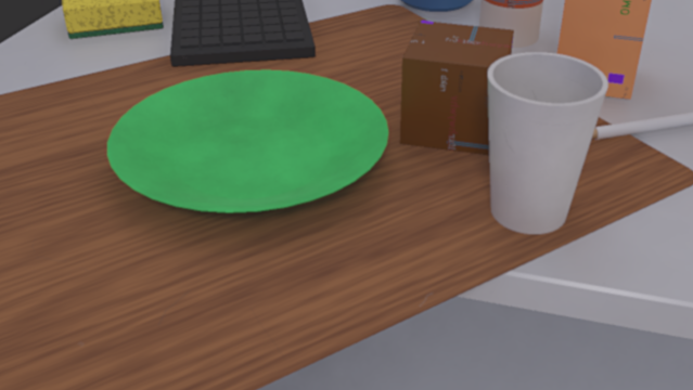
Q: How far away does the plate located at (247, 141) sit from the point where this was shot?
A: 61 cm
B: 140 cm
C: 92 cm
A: A
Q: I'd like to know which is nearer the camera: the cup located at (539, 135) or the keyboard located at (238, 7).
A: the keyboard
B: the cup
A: B
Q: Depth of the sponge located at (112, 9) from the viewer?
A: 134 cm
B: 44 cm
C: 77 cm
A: C
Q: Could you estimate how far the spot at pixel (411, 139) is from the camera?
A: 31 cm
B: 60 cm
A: B
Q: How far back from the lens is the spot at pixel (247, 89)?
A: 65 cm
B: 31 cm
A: A
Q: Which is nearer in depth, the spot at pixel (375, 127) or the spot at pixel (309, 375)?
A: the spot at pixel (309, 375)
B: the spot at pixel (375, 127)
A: B
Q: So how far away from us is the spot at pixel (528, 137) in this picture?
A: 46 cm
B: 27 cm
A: A
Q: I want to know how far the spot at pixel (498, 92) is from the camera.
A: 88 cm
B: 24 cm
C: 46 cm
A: C
